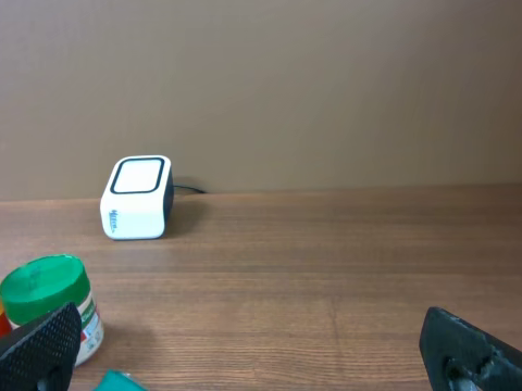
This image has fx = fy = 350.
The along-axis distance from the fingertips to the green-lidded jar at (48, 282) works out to 0.159 m.
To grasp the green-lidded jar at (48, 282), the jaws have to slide left.
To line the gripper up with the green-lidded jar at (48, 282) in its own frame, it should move 0.168 m to the left and 0.115 m down.
